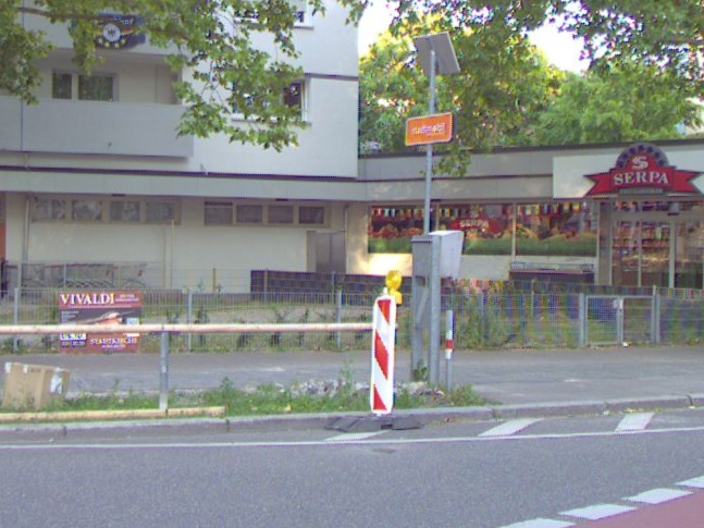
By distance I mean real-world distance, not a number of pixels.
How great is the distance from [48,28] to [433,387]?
2010 cm

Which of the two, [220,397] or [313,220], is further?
[313,220]

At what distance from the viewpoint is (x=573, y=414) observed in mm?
11212

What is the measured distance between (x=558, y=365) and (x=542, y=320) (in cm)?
752

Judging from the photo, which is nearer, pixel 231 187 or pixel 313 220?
pixel 231 187

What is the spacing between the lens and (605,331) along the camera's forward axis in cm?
2015

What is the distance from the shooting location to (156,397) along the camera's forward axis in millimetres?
10510

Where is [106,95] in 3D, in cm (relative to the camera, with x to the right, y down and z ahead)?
(-725, -479, 3113)

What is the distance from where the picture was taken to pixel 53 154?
28.8m

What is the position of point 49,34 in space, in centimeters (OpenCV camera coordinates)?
(-817, -598, 2826)

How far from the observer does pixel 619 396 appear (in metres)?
12.2

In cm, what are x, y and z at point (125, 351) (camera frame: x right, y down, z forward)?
(-316, 118, 1483)

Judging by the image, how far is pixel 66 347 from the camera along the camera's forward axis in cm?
1473

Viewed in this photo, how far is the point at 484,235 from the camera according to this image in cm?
3151

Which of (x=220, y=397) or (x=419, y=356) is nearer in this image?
(x=220, y=397)

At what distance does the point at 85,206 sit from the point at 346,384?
20.2m

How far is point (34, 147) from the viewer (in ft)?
92.5

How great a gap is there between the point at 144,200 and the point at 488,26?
1142cm

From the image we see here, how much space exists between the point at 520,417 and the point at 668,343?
29.7ft

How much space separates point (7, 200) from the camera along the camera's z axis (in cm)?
2820

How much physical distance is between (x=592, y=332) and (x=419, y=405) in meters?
8.74

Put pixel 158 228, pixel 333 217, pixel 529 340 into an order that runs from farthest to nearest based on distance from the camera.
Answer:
pixel 333 217 → pixel 158 228 → pixel 529 340

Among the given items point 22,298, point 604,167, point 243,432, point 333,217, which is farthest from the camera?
point 333,217
